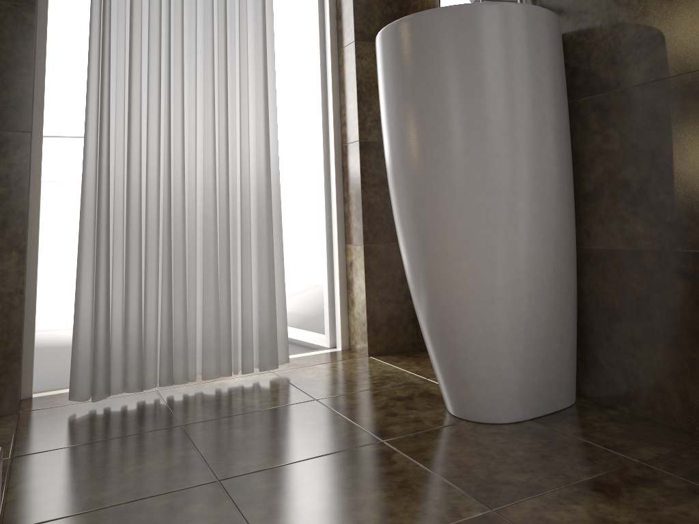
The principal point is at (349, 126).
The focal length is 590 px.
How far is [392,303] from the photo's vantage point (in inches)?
78.7

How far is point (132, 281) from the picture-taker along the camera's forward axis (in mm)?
1582

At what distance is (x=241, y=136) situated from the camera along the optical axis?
5.93 feet

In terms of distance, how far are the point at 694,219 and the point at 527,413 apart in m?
0.54

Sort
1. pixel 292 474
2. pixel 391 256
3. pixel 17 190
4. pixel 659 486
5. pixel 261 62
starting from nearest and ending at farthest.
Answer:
pixel 659 486 < pixel 292 474 < pixel 17 190 < pixel 261 62 < pixel 391 256

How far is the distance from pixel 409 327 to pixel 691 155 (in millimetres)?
1148

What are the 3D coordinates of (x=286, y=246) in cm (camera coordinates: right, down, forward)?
(-26, 49, 239)

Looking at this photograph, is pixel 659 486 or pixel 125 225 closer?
pixel 659 486

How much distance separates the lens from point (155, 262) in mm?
1627

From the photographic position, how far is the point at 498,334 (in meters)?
1.24

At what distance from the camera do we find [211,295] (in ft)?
5.49

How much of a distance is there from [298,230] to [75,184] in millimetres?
2211

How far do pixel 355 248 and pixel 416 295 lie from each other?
2.26 feet

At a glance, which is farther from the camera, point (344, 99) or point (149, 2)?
point (344, 99)

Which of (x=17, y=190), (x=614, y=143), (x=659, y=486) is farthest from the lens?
(x=17, y=190)

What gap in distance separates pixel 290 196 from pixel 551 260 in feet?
4.28

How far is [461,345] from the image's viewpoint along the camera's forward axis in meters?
1.27

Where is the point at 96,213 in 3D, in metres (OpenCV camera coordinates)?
(-0.69, 0.24, 1.61)

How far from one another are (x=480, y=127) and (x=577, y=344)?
24.3 inches

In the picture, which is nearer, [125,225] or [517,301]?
[517,301]

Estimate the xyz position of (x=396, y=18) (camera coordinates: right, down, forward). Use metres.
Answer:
(0.17, -0.40, 2.19)

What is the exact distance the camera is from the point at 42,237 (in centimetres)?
373

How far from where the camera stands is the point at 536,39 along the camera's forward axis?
51.0 inches
